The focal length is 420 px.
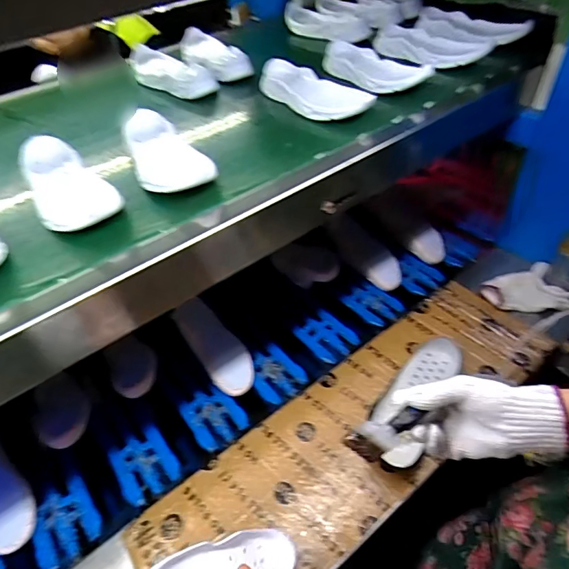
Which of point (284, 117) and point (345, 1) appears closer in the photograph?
point (284, 117)

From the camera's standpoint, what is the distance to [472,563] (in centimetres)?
60.0

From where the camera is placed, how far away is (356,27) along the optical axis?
0.841 m

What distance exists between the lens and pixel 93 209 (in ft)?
1.648

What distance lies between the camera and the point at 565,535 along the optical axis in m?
0.405

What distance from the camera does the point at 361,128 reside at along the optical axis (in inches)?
24.62

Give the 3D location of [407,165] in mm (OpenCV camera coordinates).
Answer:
(192, -186, 660)

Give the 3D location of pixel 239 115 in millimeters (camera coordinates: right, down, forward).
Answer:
(-74, -278, 696)

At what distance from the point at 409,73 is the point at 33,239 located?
1.978ft

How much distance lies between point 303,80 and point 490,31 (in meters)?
0.363

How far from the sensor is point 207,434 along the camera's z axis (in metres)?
0.754

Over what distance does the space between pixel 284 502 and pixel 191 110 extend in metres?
0.656

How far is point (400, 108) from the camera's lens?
66.1 cm

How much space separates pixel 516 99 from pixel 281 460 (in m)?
0.743

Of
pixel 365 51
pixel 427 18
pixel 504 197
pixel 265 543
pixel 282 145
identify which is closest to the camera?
pixel 265 543

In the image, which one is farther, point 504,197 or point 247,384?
point 504,197

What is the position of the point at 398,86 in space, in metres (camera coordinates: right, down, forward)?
(0.182, -0.316, 0.674)

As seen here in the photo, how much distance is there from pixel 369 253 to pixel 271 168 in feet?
1.428

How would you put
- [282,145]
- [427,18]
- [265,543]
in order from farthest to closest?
[427,18], [282,145], [265,543]

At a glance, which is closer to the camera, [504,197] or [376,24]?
[376,24]

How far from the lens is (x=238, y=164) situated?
59.3 centimetres

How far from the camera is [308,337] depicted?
2.921ft

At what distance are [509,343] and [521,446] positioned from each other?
0.413m
